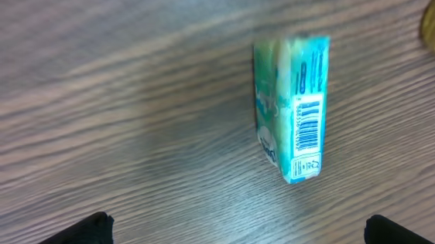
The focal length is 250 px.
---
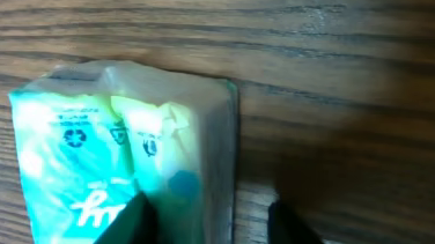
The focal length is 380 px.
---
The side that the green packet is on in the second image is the left.
